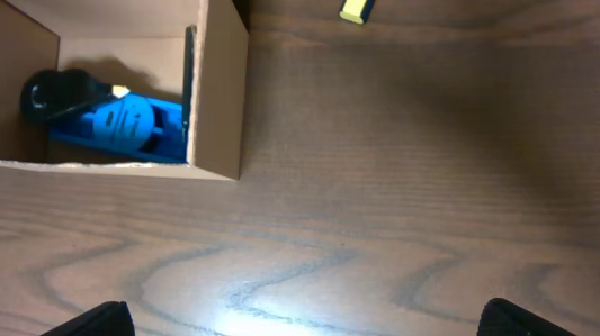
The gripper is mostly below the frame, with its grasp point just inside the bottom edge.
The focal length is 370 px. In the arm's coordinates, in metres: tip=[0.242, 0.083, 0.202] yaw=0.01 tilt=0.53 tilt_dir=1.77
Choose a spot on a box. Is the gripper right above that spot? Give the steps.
Box: pixel (17, 33)
Spot straight below the gripper: (330, 259)
Error right in the image: about -0.260 m
Error up in the image: about 0.186 m
Image right, in the arm's axes = (cos(yaw), sin(yaw)) = (cos(0.01), sin(0.01)) = (1.000, 0.010)
Image up, in the arm's axes = (-sin(yaw), cos(yaw)) = (-0.010, 1.000)
Move = error right * image right + error up * image up = -0.260 * (1.000, 0.010) + 0.186 * (-0.010, 1.000) = (-0.262, 0.183) m
New position = tip + move = (0.242, 0.083) + (-0.262, 0.183) = (-0.020, 0.266) m
Length of the move = sqrt((-0.262)^2 + 0.183^2) = 0.320 m
Lined up (within 0.02 m)? 0.320 >= 0.02, so no
